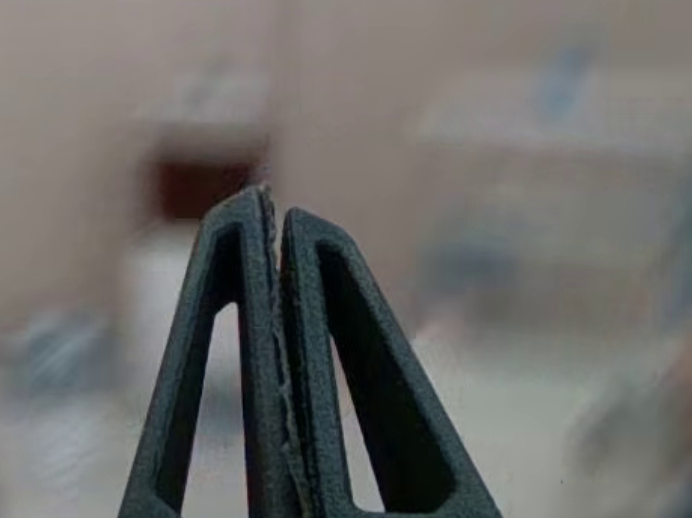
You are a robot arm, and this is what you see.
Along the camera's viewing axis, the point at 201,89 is 158 cm out.
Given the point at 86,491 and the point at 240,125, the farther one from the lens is the point at 240,125.
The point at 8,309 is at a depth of 151 cm.
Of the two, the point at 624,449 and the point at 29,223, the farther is the point at 29,223.
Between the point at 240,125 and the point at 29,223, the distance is 37 cm.
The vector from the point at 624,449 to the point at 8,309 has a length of 108 cm.
